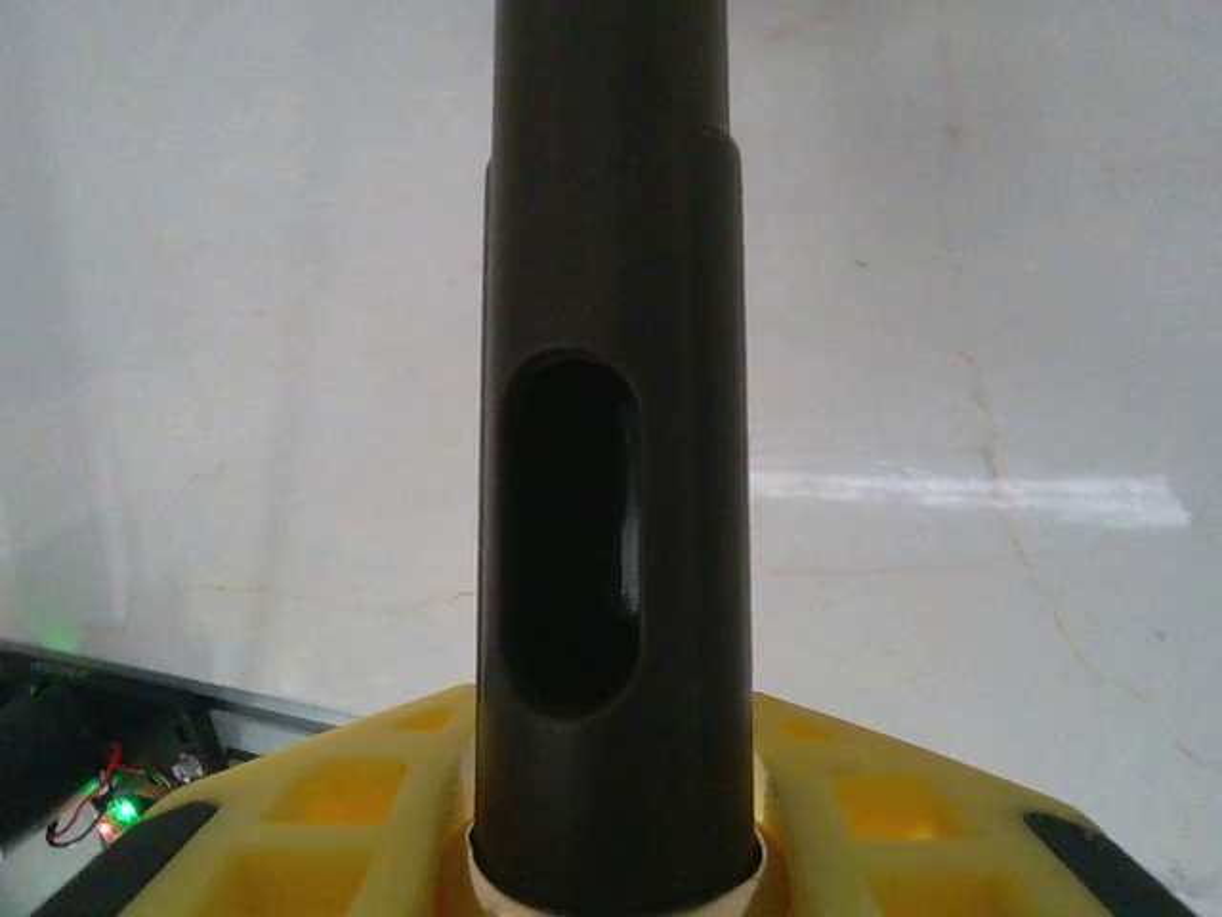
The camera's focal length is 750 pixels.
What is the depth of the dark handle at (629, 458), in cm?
5.7
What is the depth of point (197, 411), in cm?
27.6
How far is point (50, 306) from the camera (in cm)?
28.8
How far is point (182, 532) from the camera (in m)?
0.308
